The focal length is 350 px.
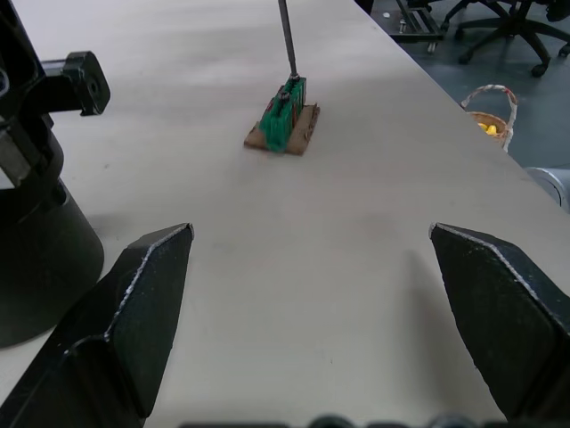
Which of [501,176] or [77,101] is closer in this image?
[77,101]

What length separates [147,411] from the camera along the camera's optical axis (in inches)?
2.60

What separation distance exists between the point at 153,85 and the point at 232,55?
5.7cm

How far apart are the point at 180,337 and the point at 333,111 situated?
0.130 metres

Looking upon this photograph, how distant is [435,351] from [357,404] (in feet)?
0.084

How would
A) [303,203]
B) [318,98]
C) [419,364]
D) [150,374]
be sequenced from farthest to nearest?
[318,98]
[303,203]
[419,364]
[150,374]

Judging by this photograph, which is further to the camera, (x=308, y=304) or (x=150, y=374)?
(x=308, y=304)

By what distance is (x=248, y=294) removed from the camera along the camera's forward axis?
0.107 m

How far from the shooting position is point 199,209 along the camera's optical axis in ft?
0.439

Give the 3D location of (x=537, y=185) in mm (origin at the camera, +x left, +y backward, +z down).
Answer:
(-97, -133, -11)

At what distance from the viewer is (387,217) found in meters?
0.126

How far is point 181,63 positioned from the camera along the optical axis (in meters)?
0.228

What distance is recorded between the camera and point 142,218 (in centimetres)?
13.2

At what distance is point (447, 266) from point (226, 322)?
62 millimetres

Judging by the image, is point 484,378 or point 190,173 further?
point 190,173

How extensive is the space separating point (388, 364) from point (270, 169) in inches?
3.49

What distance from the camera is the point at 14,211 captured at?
0.245 feet

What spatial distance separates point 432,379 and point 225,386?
52 millimetres

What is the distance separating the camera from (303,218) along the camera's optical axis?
5.03 inches

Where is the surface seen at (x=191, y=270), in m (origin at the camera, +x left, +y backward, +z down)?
(0.031, -0.114, 0.019)

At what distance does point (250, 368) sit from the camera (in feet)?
0.302

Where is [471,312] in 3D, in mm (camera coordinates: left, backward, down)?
(-41, -77, 22)

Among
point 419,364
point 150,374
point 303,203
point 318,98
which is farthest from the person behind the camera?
point 318,98
